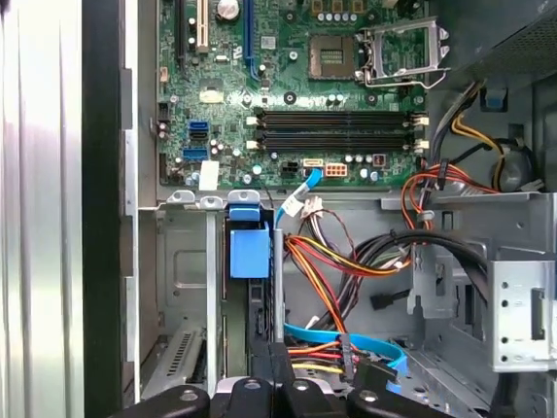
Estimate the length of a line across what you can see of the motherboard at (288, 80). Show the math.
True size ≈ 22.1 cm
Edge pixels: (159, 79), (403, 81)
Size in the image = √((403 − 159)² + (81 − 79)²) = 244 px
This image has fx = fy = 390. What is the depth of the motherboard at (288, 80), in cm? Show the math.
Distance = focal length × true size / size in the image = 390 × 22.1 / 244 = 35.3 cm
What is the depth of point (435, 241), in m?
0.289
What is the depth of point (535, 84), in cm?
36.0
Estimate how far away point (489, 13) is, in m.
0.272
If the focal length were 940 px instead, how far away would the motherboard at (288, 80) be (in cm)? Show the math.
Distance = focal length × true size / size in the image = 940 × 22.1 / 244 = 85.1 cm
